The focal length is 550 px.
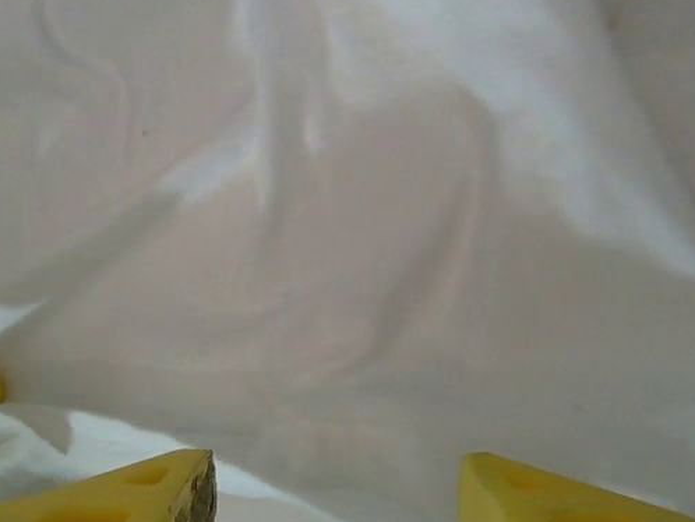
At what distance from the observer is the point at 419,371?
0.165 metres

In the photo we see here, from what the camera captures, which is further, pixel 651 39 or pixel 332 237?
pixel 332 237

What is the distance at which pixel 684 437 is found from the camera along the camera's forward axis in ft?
0.463

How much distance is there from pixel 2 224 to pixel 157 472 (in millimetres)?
197

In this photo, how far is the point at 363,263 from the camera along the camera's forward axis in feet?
0.562

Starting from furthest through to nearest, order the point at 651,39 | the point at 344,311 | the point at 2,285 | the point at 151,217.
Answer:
1. the point at 2,285
2. the point at 151,217
3. the point at 344,311
4. the point at 651,39

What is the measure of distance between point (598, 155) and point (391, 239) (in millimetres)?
61

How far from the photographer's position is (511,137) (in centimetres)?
15.6

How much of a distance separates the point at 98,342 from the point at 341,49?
0.142 m

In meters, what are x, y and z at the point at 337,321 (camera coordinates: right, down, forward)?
(-0.003, 0.019, 0.175)

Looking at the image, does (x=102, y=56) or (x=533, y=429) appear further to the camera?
(x=102, y=56)

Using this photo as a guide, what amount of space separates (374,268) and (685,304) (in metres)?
0.084

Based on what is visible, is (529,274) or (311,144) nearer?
(529,274)

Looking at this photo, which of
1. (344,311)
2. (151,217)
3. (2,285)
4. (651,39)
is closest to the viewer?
(651,39)

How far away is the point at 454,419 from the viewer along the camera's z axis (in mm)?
162

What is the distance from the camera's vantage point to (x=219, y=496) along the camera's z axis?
0.625ft

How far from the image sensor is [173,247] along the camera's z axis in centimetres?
19.7

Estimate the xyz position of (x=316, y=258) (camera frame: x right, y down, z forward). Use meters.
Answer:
(-0.010, -0.001, 0.177)

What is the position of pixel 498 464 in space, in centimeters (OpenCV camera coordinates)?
(2.4, 3.2, 8.5)

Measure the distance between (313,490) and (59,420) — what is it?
11.5 cm

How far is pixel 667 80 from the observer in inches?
5.61

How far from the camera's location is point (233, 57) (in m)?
0.187

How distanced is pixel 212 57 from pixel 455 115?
88 millimetres
